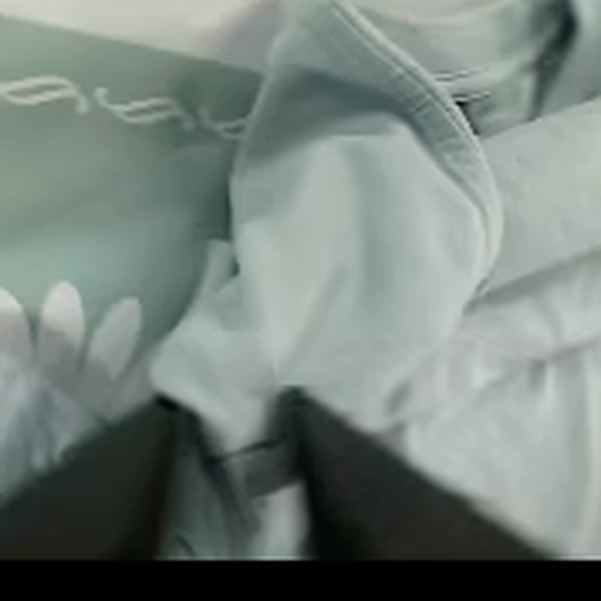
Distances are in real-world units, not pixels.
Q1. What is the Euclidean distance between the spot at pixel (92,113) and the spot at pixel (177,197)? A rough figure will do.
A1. approx 4 cm

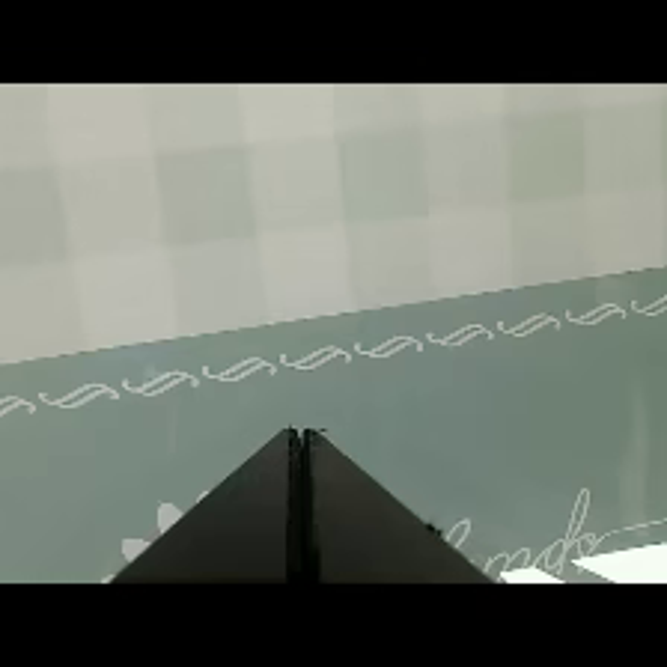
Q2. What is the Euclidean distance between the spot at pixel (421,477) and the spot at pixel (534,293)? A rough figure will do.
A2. approx 10 cm

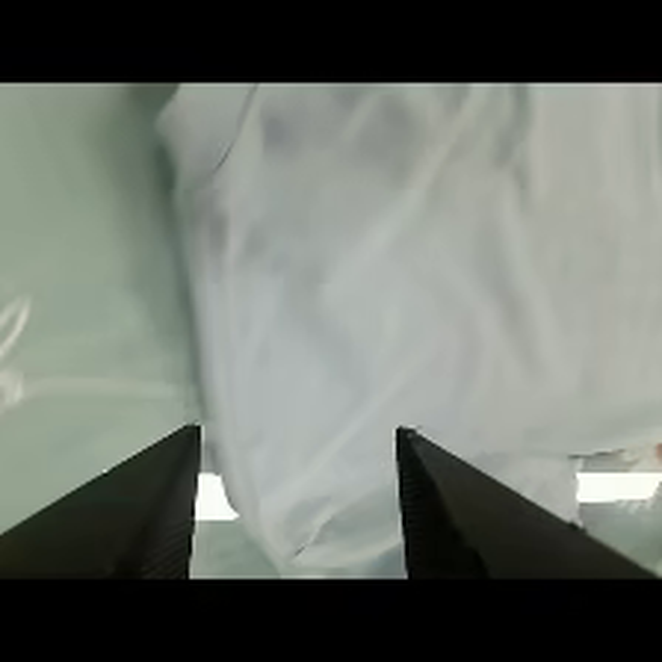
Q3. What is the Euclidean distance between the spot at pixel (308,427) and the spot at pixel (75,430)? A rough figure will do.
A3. approx 10 cm

